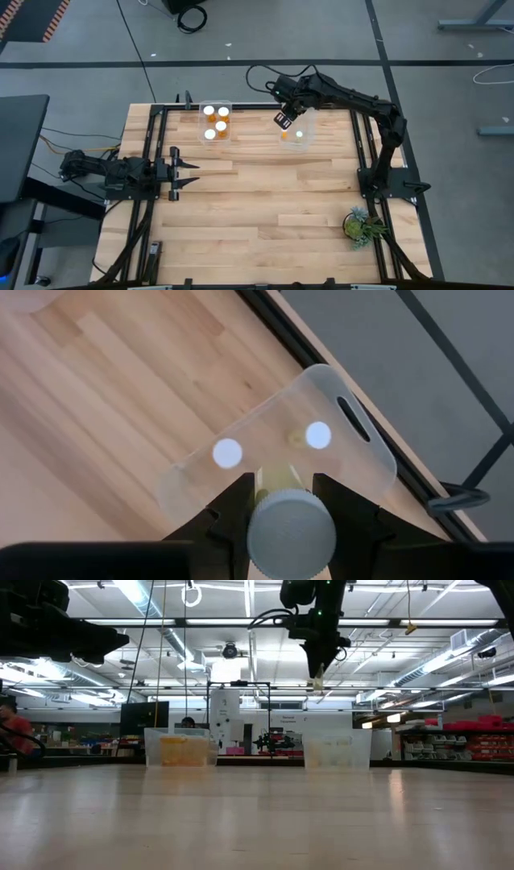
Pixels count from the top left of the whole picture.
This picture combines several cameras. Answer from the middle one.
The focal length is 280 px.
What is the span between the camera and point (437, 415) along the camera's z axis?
1322 mm

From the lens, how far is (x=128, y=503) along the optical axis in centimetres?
29.4

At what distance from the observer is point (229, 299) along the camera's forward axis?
32.0cm

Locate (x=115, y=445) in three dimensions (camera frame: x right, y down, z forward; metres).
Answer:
(-0.150, 0.011, 0.293)

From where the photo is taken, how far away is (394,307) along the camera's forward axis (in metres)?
1.291

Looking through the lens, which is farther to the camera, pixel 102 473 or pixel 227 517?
pixel 102 473

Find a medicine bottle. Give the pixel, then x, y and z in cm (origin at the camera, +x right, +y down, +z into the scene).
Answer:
(290, 528), at (0.9, 2.6, 7.7)

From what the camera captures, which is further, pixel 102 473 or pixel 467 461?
pixel 467 461

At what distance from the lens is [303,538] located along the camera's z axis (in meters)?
0.077

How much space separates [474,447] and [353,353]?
81.1cm

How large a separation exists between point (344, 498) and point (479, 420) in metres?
1.714

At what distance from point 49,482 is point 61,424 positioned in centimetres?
6.1

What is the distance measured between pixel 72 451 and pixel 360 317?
1.303 m

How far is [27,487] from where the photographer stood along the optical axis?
0.906 ft

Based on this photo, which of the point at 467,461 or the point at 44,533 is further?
the point at 467,461

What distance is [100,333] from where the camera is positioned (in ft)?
0.959

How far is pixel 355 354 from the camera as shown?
1241mm

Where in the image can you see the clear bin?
[331, 465]

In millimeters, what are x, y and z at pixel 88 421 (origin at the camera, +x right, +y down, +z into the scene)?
(-177, -14, 288)
